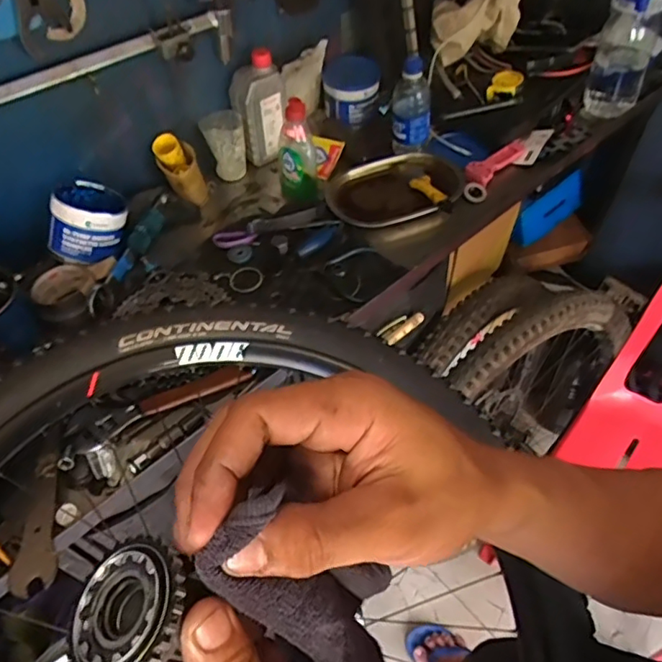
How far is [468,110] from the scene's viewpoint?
3.299 ft

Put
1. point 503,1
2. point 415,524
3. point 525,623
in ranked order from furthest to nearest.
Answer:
point 503,1 → point 525,623 → point 415,524

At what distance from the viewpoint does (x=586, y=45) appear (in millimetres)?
1030

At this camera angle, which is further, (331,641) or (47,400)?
(47,400)

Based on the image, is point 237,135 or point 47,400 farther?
point 237,135

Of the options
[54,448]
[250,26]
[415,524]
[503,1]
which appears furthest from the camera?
[503,1]

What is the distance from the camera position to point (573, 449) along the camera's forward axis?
1.127 meters

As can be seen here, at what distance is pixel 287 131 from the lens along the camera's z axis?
0.853 metres

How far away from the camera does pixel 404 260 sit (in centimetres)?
90.9

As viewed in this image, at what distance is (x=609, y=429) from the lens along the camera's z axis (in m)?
1.123

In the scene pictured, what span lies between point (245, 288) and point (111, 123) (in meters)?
0.308

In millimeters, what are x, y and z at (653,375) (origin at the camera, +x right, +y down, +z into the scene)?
(828, 115, 1431)

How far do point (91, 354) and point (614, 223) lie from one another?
1176 millimetres

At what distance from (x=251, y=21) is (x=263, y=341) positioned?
0.529 metres

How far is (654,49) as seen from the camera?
1.050 metres

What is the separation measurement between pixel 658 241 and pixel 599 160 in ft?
0.862

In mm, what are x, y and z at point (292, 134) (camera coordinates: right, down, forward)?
(-59, -301, 854)

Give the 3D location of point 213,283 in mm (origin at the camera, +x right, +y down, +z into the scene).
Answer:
(-172, -70, 815)

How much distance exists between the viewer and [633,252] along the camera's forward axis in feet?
4.391

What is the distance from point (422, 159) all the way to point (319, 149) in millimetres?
188

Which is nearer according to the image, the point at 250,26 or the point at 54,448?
the point at 54,448

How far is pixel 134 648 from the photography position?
185 mm

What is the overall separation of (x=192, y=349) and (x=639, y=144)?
3.319 ft
